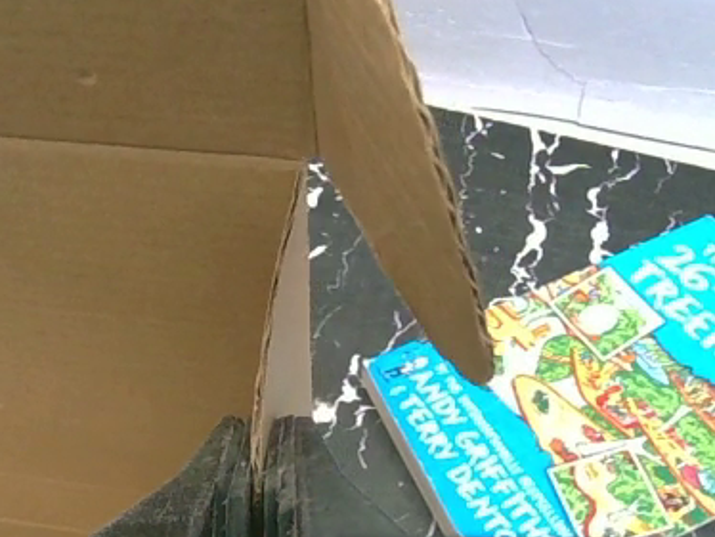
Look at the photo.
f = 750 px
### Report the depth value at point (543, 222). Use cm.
42.3

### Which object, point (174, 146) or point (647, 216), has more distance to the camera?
point (647, 216)

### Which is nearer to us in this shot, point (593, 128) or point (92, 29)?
point (92, 29)

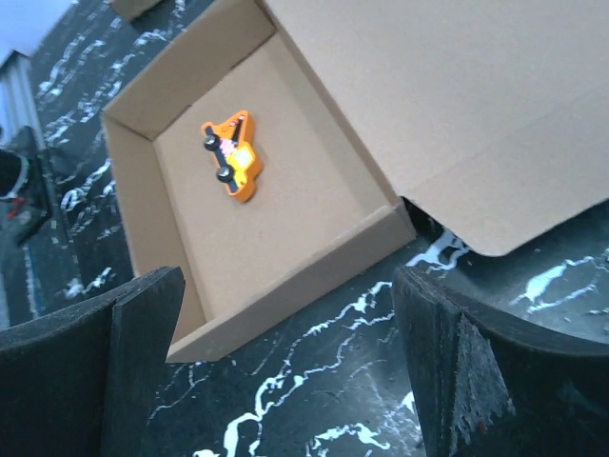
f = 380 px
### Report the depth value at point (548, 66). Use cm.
20.2

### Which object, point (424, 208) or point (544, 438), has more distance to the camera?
point (424, 208)

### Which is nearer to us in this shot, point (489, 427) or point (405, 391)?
point (489, 427)

